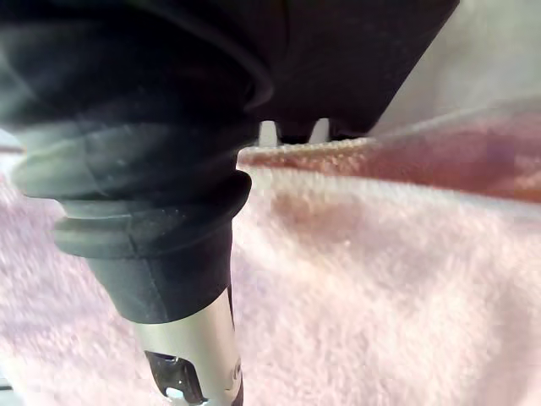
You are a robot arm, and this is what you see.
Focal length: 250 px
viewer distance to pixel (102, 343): 0.128 m
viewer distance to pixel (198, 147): 0.050 m
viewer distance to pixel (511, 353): 0.139 m
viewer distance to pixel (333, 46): 0.063 m
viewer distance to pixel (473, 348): 0.141 m
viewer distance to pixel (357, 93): 0.083 m
